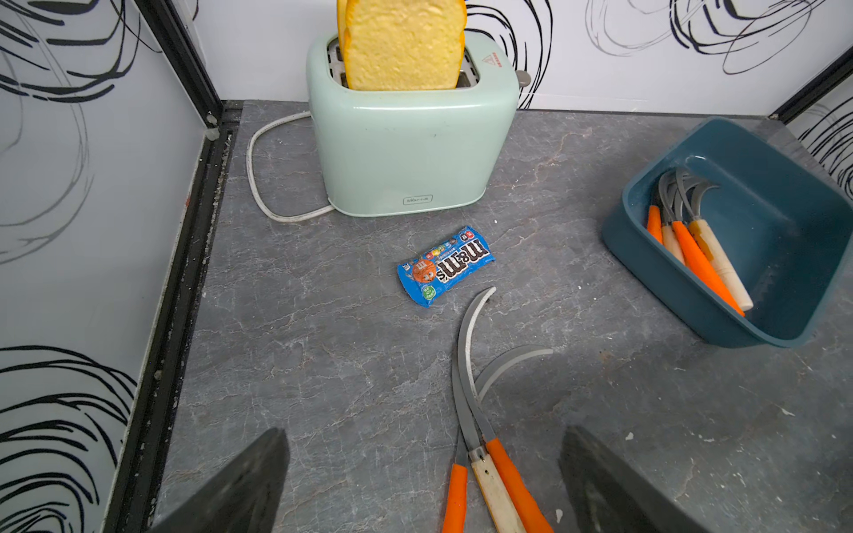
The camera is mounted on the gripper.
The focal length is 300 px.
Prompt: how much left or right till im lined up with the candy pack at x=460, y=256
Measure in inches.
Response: I'd say 1.9 inches right.

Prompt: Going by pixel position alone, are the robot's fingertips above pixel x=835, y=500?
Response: Yes.

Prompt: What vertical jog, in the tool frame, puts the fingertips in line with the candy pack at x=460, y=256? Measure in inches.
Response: It's 2.9 inches down.

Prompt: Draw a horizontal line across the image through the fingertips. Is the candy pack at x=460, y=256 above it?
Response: Yes.

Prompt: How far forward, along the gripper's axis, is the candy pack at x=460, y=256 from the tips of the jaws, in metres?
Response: Around 0.289 metres forward.

